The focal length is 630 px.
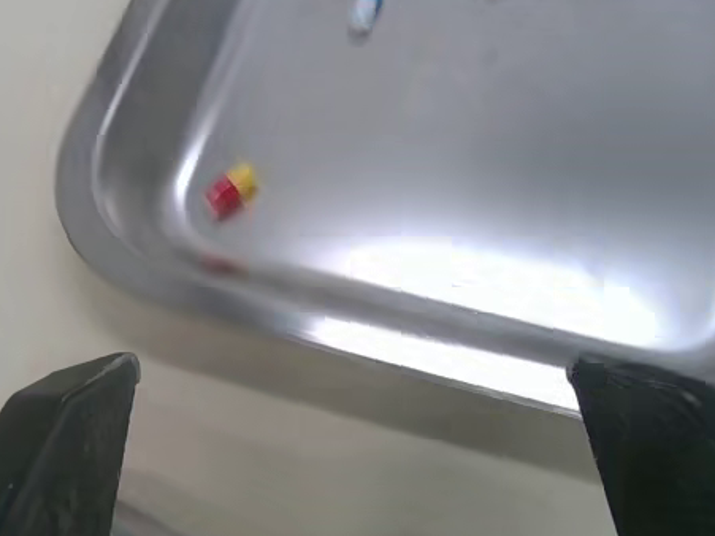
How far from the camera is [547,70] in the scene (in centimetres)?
20.9

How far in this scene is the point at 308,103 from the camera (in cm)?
20.9

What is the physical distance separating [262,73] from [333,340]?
0.367 ft

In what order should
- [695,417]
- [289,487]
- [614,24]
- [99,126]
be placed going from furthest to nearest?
[614,24] > [99,126] > [289,487] > [695,417]

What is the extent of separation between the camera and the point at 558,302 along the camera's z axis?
0.175 metres

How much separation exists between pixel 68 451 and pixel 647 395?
0.071 meters

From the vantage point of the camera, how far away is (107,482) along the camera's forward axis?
0.264 ft

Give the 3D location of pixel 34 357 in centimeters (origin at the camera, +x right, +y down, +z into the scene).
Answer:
(-9.2, 2.5, 17.0)

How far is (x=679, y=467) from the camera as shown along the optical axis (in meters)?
0.075

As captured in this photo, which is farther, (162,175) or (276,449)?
(162,175)

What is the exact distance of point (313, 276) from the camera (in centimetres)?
18.1

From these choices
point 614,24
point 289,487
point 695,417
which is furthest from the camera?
point 614,24

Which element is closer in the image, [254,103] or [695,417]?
[695,417]

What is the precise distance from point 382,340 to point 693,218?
10.1 cm

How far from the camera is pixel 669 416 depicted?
77mm

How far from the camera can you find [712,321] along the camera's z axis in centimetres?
16.8

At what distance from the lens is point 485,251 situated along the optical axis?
0.182 metres

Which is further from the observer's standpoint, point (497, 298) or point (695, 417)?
point (497, 298)

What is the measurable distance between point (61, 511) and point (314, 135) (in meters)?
0.156

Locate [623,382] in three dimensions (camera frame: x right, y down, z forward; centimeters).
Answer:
(3.6, 1.6, 8.8)

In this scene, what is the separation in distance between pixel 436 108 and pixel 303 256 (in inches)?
2.58

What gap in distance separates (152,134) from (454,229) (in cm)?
9.9

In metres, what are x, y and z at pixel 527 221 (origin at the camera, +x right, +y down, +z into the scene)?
(0.048, -0.013, 0.186)
